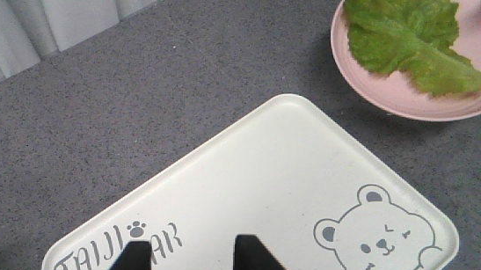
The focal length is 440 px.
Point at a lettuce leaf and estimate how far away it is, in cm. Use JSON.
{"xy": [404, 30], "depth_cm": 51.1}
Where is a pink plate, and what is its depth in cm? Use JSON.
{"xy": [391, 92], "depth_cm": 52.8}
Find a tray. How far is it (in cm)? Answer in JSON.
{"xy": [284, 178], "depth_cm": 49.8}
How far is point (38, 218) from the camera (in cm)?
49.3
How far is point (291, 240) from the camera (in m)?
0.461
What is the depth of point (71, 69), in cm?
60.5
